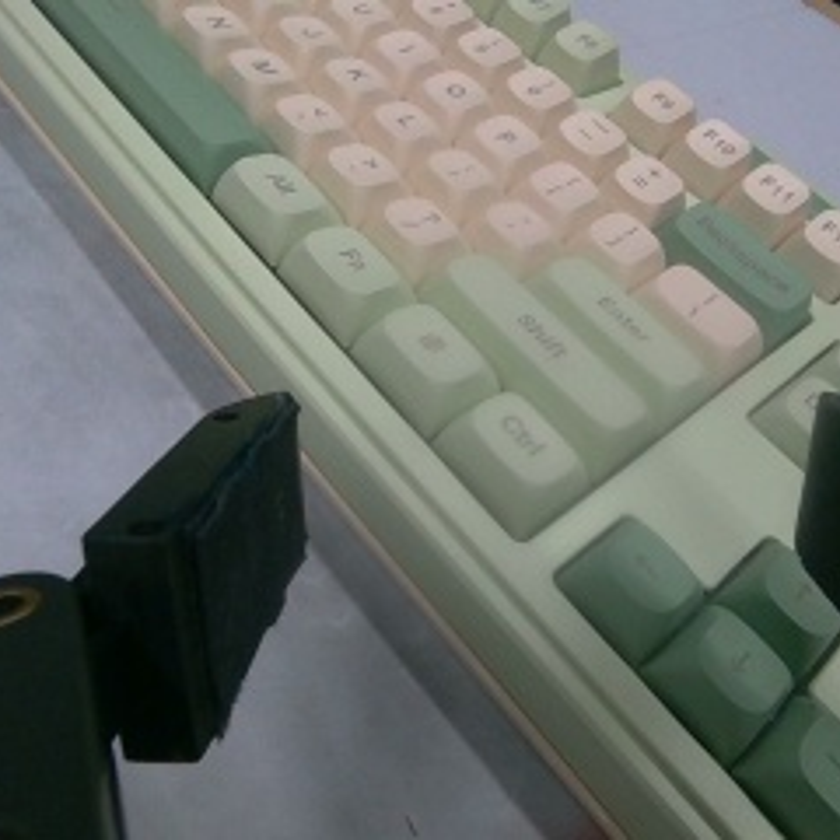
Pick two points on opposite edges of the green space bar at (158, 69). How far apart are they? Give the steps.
Physical span ≈ 1.7 cm
Edge pixels: (123, 103), (180, 50)
Span in pixels = √((180 - 123)² + (103 - 50)²) = 78 px
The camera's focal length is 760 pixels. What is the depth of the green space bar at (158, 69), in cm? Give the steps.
Distance from the camera = focal length · physical span / span in pixels = 760 · 1.7 / 78 = 16.6 cm
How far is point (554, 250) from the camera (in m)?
0.160
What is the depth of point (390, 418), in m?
0.131
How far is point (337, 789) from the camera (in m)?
0.114
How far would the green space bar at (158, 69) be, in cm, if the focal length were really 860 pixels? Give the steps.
Distance from the camera = focal length · physical span / span in pixels = 860 · 1.7 / 78 = 18.7 cm
